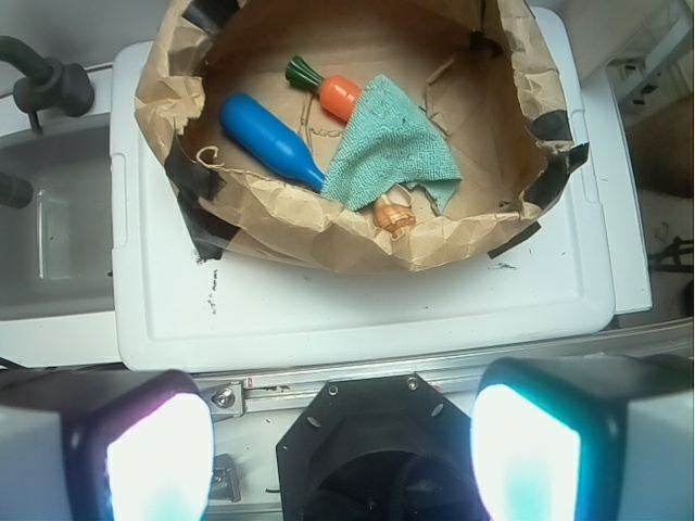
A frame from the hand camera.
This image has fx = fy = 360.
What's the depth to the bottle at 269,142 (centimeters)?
28.0 cm.
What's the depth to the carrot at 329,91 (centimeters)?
29.5 cm.
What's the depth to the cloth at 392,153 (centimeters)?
27.7 cm.
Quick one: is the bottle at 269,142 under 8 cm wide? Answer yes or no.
Yes.
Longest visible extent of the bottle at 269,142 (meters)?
0.104 m.
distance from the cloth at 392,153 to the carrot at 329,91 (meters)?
0.078 m.
